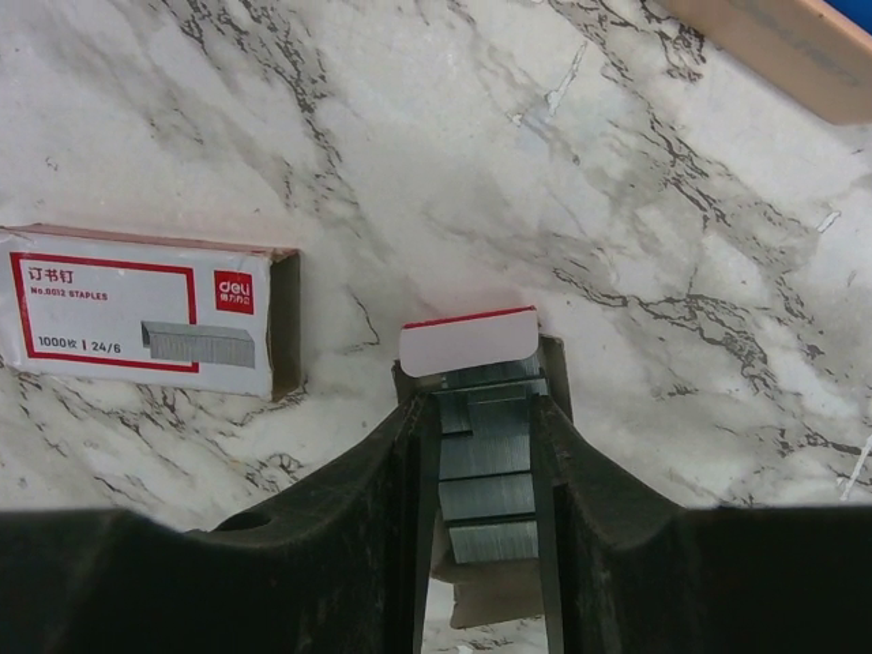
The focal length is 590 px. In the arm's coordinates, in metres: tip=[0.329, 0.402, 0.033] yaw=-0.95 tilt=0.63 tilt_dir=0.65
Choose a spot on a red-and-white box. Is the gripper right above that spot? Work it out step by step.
Red-and-white box: pixel (145, 309)
Going straight down, the gripper lands at: (483, 401)
Gap right in the image: about -0.081 m
Gap up in the image: about 0.026 m
Image right, in the arm's axes = (cos(yaw), sin(yaw)) = (cos(-0.95), sin(-0.95)) = (0.582, -0.813)
Image up, in the arm's axes = (-sin(yaw), cos(yaw)) = (0.813, 0.582)
Move = gap right * image right + gap up * image up = -0.081 * (0.582, -0.813) + 0.026 * (0.813, 0.582) = (-0.026, 0.081) m
Goal = tip + move = (0.329, 0.402) + (-0.026, 0.081) = (0.303, 0.483) m
Distance to move = sqrt((-0.026)^2 + 0.081^2) = 0.085 m
Lined up (within 0.02 m)? 0.085 >= 0.02, so no
